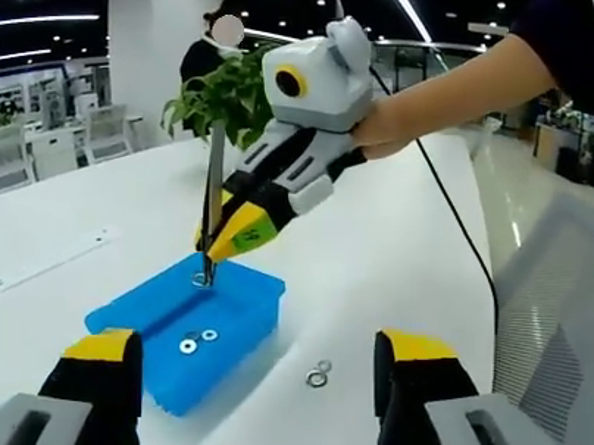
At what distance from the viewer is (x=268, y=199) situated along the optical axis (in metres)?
0.210

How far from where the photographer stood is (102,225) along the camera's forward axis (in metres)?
0.508

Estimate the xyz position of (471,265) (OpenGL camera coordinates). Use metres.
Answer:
(0.271, -0.070, -0.424)

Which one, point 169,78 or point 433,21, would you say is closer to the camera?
point 169,78

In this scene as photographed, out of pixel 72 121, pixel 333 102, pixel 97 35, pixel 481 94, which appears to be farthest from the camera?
pixel 97 35

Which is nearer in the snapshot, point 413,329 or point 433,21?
point 413,329

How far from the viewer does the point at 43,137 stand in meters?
1.808

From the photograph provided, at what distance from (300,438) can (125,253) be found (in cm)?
37.6

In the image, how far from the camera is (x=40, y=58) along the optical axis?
354.1 centimetres

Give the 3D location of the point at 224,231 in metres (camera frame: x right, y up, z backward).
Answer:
(-0.049, -0.006, -0.205)

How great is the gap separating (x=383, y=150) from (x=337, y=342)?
0.193 m

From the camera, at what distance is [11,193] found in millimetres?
647

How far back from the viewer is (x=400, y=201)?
0.659m

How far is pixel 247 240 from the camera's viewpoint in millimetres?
206

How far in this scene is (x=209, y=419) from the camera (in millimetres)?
209

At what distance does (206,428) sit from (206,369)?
0.171 feet

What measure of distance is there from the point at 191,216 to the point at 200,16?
11.486 feet

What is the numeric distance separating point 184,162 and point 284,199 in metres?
0.840

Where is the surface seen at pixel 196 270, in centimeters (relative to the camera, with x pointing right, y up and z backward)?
(-11.6, -5.8, -34.7)

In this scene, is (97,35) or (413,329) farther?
(97,35)

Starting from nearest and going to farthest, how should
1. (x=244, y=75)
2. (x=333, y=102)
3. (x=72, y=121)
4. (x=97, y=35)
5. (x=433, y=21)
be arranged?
(x=333, y=102) → (x=244, y=75) → (x=72, y=121) → (x=97, y=35) → (x=433, y=21)

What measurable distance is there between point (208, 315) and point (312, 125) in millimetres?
231

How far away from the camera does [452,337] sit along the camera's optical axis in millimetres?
296
